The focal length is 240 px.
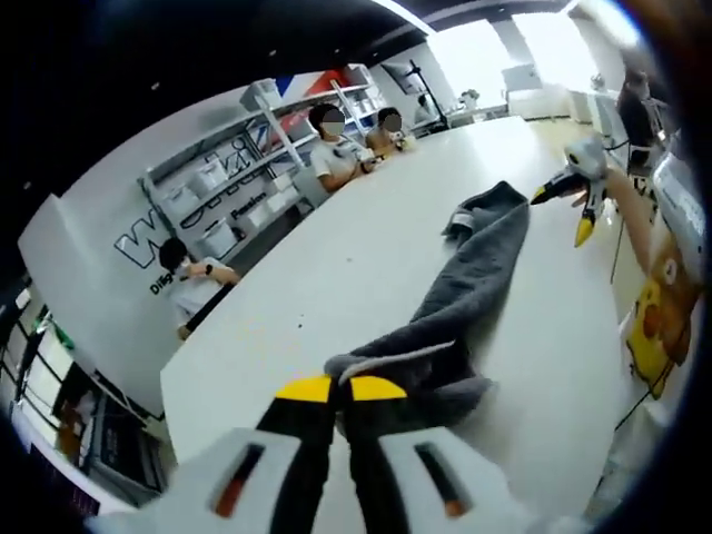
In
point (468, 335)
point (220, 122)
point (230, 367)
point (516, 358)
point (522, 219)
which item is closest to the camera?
point (516, 358)

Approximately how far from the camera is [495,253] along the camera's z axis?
354 mm

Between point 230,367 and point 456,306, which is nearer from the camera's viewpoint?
point 456,306

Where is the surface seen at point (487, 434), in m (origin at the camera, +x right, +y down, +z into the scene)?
(0.155, 0.189, 0.178)

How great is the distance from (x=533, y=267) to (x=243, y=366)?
0.653 meters

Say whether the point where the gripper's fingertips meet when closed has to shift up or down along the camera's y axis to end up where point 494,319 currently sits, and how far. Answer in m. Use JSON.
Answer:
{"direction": "down", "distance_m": 0.028}

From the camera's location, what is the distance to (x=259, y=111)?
2541 millimetres

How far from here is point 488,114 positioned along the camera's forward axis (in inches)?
101.58

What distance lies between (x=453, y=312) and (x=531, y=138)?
45.28 inches

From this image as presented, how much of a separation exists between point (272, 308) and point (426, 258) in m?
0.448

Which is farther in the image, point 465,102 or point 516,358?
point 465,102

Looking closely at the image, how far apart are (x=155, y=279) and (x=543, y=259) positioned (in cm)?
340.1

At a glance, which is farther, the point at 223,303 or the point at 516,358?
the point at 223,303

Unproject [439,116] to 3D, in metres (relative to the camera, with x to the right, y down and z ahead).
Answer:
(0.890, -1.509, 1.859)

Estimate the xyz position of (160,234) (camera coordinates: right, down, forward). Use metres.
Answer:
(-2.461, -0.427, 2.259)

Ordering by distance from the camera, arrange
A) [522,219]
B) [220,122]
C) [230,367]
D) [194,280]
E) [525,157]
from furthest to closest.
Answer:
[220,122] → [194,280] → [525,157] → [230,367] → [522,219]

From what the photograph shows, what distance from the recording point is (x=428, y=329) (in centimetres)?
27.0

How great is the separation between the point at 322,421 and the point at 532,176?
0.814 metres

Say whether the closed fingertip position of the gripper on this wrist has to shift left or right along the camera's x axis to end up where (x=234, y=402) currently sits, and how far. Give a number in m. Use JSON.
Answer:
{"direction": "left", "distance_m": 0.253}

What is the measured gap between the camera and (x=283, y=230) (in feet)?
9.387

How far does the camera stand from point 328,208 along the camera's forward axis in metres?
1.221

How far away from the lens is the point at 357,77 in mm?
4261

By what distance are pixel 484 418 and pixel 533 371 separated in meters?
0.086

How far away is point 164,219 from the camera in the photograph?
2246mm

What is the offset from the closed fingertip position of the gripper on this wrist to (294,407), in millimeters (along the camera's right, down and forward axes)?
(-20, 5, -46)

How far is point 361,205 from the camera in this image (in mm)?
998

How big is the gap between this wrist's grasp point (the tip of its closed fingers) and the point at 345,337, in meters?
0.310
